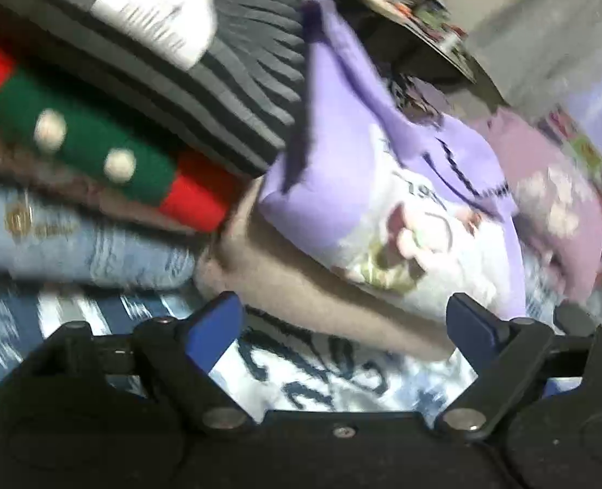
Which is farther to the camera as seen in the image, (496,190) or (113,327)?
(496,190)

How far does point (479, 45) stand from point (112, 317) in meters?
1.752

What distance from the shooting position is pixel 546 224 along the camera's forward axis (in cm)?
100.4

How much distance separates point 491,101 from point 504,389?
1.793m

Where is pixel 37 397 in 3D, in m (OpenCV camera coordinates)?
(-0.049, 0.029, 0.060)

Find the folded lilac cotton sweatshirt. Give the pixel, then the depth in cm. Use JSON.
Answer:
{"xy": [386, 193], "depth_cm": 25.3}

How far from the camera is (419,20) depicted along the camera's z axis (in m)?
1.394

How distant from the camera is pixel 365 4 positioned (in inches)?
40.50

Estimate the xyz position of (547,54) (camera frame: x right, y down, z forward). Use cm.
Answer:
(100.7, -77.2, 131.0)

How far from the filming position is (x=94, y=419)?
5.8 cm

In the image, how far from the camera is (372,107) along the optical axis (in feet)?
0.941

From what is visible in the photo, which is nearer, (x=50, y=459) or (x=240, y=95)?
(x=50, y=459)

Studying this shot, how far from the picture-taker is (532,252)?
1036 mm

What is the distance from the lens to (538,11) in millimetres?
1280

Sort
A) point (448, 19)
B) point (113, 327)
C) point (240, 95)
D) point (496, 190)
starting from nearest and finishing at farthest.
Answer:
1. point (240, 95)
2. point (113, 327)
3. point (496, 190)
4. point (448, 19)

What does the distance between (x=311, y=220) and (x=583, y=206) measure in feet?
3.780

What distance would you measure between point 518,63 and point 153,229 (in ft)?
5.543

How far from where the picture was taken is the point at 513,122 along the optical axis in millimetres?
1127
